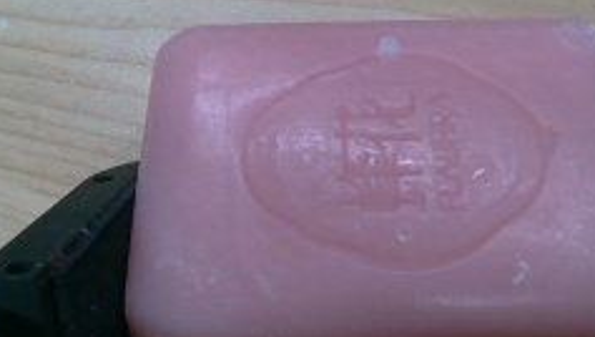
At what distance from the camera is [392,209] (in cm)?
6.9

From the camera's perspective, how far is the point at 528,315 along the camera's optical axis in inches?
2.53

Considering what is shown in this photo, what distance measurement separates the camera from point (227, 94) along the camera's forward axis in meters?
0.08

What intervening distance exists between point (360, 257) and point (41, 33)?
9.5cm

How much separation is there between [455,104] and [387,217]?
0.02 meters

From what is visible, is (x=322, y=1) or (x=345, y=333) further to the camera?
(x=322, y=1)

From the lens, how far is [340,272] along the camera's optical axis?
6.7cm

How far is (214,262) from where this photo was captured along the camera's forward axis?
2.74 inches

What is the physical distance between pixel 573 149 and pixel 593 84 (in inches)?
0.44

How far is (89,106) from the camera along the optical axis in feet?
0.39

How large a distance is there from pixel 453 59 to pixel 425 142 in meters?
0.01

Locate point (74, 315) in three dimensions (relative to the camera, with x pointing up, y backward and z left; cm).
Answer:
(-1.7, -6.6, 2.6)

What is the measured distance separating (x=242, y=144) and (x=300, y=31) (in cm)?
2.0

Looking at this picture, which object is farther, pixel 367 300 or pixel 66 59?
pixel 66 59

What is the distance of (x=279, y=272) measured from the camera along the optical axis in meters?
0.07

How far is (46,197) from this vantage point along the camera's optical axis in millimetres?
110

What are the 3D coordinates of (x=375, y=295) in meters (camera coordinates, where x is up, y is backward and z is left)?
(-0.015, -0.066, -0.010)

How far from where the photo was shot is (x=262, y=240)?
7.0 cm

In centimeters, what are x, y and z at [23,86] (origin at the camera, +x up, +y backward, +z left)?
(1.7, -12.0, 5.8)

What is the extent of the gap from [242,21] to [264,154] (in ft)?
0.19

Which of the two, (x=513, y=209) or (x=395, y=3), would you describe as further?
(x=395, y=3)
